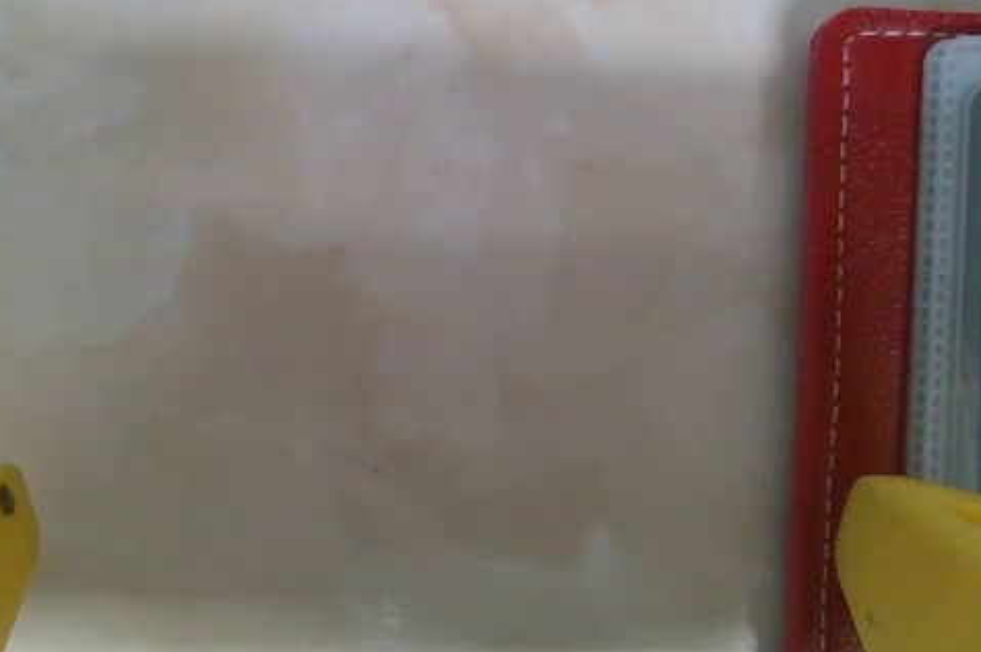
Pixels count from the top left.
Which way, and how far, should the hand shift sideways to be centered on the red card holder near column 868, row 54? 5.3 cm right
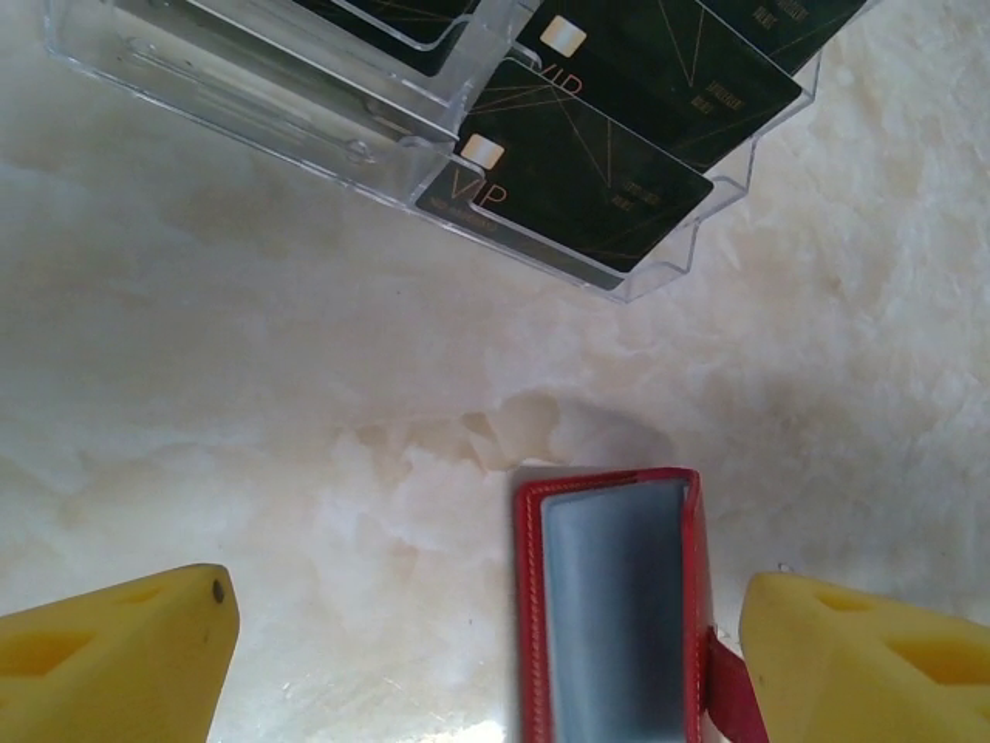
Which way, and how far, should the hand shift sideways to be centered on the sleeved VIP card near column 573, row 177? 2.6 cm right
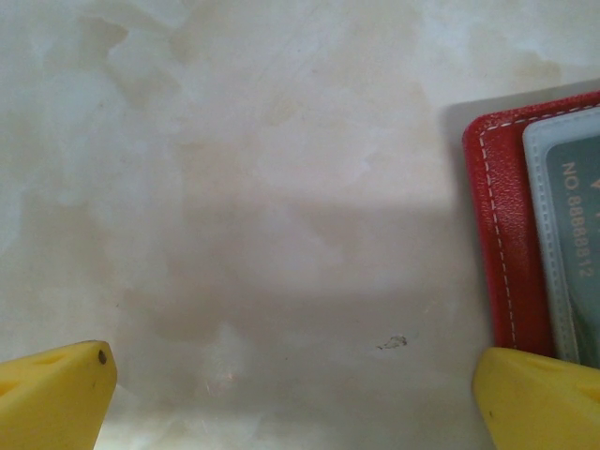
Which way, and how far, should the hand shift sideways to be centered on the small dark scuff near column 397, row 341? 2.6 cm right
